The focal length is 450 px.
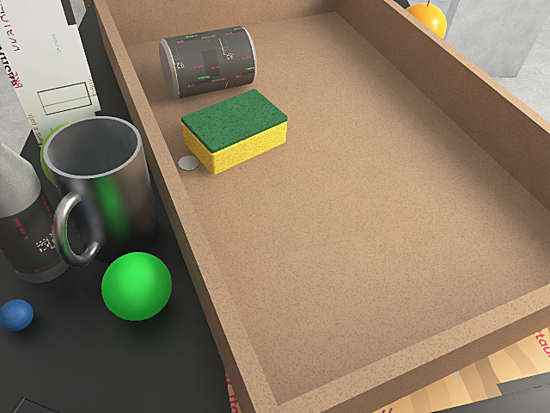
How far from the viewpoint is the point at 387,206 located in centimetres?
48.8

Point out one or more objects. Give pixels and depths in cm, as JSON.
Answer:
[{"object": "sponge", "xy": [234, 130], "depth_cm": 49.8}, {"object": "mug", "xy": [105, 199], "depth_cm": 36.2}, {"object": "can", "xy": [208, 61], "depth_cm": 55.1}, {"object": "ball", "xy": [15, 315], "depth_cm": 36.4}]

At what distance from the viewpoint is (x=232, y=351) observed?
0.299 metres

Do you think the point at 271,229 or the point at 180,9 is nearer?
the point at 271,229

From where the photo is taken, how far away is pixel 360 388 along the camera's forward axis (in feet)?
0.944

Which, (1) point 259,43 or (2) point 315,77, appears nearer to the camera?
(2) point 315,77

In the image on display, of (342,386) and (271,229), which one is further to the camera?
(271,229)

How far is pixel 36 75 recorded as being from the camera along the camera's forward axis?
43.4 centimetres

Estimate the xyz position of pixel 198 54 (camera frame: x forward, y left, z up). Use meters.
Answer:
(0.546, 0.093, 0.183)

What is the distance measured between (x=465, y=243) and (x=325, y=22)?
461 millimetres

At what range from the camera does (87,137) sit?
0.399 m

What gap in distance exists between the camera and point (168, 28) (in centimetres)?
67.9

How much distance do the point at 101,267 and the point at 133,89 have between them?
19.1 cm

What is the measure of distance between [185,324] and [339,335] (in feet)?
0.438

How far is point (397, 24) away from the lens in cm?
64.2

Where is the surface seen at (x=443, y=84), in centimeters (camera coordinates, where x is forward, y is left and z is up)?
(59.3, -22.0, 15.9)

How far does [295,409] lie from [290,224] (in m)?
0.216

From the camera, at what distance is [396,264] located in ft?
1.442
